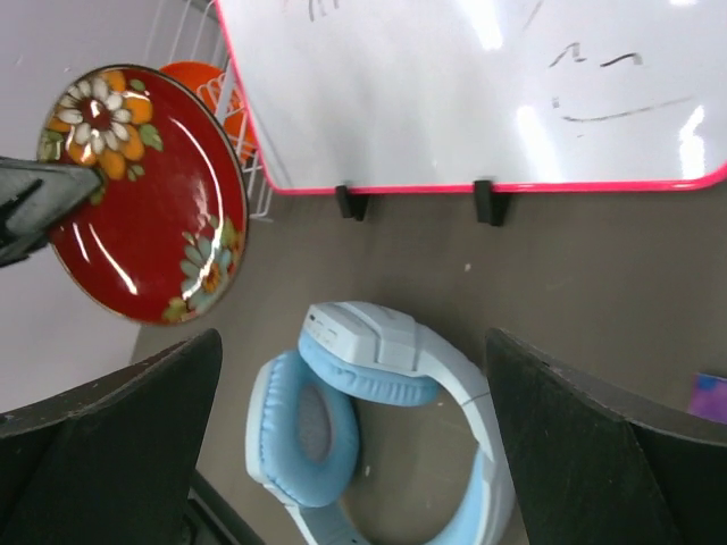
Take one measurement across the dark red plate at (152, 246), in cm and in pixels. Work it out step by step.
Real size ≈ 15.3 cm
Opposite edges: (124, 66), (165, 323)
Apparent size = √((165 − 124)² + (323 − 66)²) = 260 px
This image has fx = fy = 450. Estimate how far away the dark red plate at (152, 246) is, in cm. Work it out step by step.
Distance from the camera = focal length × real size / apparent size = 450 × 15.3 / 260 = 26.5 cm
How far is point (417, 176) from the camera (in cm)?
35.2
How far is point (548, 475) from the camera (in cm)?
10.0
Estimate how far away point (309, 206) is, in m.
0.50
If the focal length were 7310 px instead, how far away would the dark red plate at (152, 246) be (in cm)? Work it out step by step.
Distance from the camera = focal length × real size / apparent size = 7310 × 15.3 / 260 = 430.2 cm
